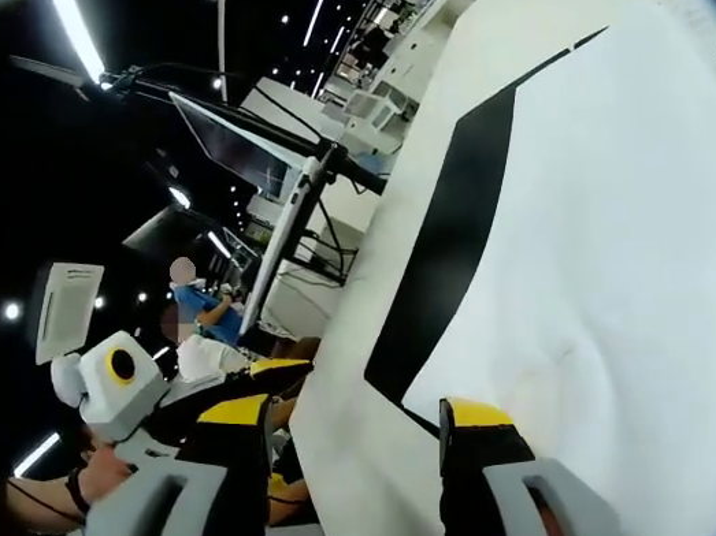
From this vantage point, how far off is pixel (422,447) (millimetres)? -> 149
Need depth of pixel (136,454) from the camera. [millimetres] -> 114
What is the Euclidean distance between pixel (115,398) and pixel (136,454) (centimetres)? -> 4.1
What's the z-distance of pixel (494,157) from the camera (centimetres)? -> 21.2
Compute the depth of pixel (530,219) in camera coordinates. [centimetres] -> 14.9
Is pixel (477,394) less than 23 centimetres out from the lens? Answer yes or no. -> Yes.
